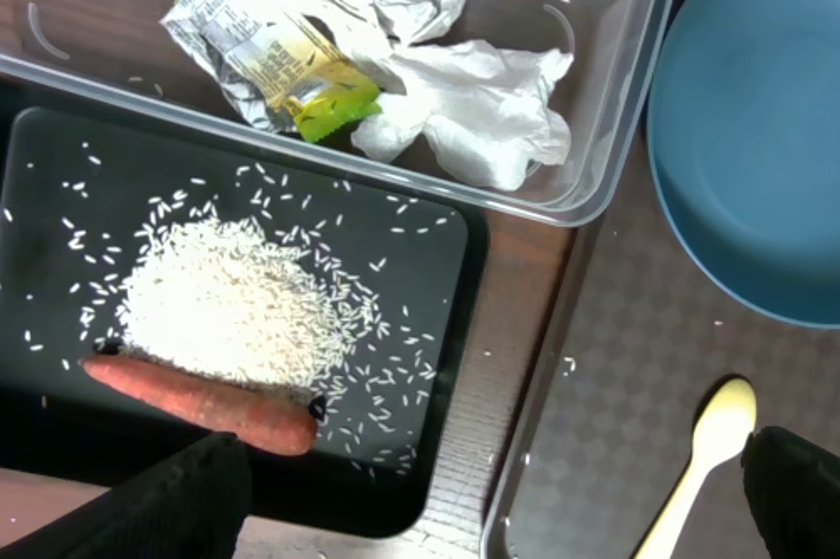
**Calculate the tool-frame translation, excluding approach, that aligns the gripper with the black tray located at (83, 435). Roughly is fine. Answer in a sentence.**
Move 23 centimetres to the left and 15 centimetres down.

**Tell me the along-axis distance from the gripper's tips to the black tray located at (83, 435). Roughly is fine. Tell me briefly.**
16 centimetres along the approach axis.

